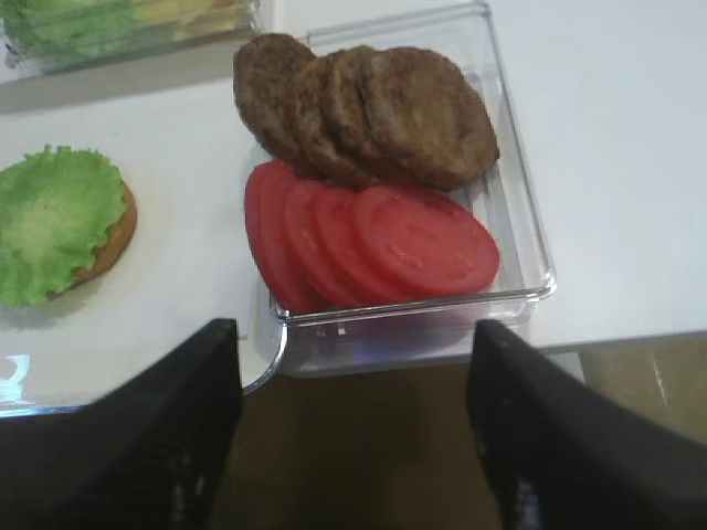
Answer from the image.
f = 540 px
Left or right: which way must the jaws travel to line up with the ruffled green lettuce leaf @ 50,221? Going by the photo, left.
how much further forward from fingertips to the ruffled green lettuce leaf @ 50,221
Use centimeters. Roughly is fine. Close to 22 cm.
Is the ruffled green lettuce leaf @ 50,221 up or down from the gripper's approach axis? Move the gripper down.
